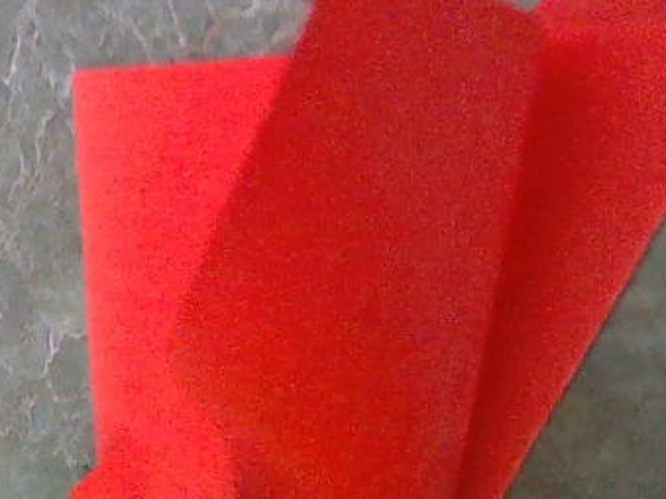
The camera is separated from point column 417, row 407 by 0.073 metres.
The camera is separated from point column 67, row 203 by 0.109 metres.
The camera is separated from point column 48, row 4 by 0.104 metres.
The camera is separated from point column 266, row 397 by 0.086 metres.
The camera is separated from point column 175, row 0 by 0.088 metres.
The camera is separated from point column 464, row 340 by 0.069 metres.
